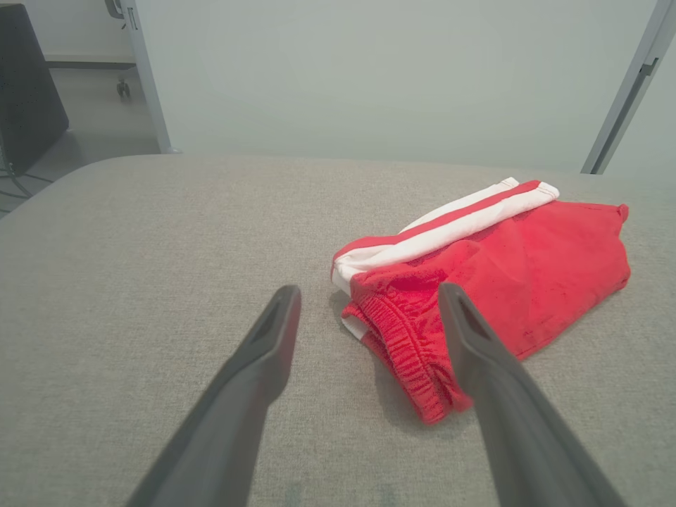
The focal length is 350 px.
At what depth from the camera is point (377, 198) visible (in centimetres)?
38.2

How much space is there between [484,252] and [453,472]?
0.452 feet

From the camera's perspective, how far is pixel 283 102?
28.98 inches

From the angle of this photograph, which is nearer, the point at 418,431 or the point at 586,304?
the point at 418,431

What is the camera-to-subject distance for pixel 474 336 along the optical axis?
0.255 ft

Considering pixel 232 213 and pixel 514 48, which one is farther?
pixel 514 48

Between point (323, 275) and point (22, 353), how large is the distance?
0.667 feet

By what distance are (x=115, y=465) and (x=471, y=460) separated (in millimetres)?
190

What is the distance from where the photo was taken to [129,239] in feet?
1.059

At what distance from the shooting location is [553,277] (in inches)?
9.45

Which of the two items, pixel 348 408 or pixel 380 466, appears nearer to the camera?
pixel 380 466

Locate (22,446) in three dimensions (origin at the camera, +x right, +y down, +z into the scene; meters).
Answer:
(-0.171, 0.104, 0.191)

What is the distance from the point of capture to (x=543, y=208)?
326mm

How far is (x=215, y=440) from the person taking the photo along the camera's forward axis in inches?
2.45

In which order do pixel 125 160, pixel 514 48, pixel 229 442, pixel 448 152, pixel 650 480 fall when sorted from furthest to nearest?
pixel 448 152 > pixel 514 48 > pixel 125 160 > pixel 650 480 > pixel 229 442

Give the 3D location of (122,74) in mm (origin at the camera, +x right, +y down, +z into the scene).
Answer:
(-1391, -1156, 2390)

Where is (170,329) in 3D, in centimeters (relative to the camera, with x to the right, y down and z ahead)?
(-11.2, 5.2, 24.4)

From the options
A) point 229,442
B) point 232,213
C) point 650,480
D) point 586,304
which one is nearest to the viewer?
point 229,442

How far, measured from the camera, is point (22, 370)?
225 mm

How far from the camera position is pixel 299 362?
0.222 m

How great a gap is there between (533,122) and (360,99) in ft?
1.243

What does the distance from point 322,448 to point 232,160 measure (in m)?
0.382

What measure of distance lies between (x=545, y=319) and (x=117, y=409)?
0.269 meters
